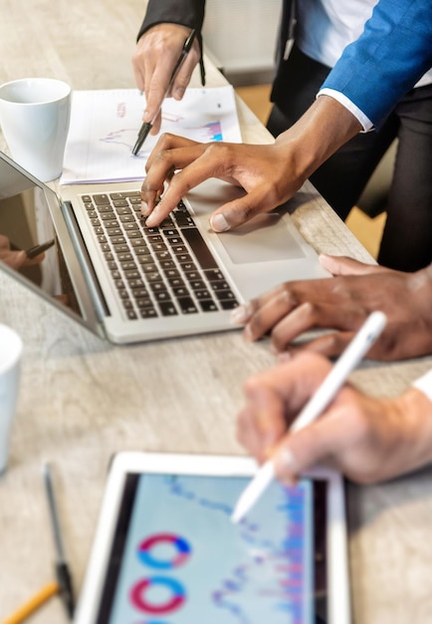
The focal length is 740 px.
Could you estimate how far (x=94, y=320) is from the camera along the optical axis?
714 millimetres

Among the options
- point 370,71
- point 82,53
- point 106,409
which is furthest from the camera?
point 82,53

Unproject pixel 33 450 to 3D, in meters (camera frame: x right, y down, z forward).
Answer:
(-0.15, 0.11, 0.60)

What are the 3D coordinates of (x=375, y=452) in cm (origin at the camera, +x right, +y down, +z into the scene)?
(12, 10, 54)

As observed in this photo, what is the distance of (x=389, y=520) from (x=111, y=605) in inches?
8.4

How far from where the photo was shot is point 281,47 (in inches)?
55.0

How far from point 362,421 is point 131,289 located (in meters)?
0.33

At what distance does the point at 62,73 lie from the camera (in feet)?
4.52

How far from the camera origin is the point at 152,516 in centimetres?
53

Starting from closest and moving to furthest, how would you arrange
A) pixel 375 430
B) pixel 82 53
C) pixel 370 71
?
pixel 375 430 → pixel 370 71 → pixel 82 53

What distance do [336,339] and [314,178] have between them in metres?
0.74

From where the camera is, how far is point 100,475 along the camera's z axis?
1.90 ft

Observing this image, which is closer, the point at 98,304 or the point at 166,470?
the point at 166,470

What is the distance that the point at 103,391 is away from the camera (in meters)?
0.67

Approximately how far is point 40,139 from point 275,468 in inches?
25.7

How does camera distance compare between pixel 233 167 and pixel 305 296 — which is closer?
pixel 305 296

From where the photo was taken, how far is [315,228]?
0.94 metres

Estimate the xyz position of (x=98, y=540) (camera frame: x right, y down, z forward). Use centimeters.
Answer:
(-8, 16, 51)

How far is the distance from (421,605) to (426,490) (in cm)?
10

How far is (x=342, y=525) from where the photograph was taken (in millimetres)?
521

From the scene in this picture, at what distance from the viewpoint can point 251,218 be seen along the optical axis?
93cm

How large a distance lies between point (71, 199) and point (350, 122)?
1.35 feet

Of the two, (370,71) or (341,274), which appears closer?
(341,274)
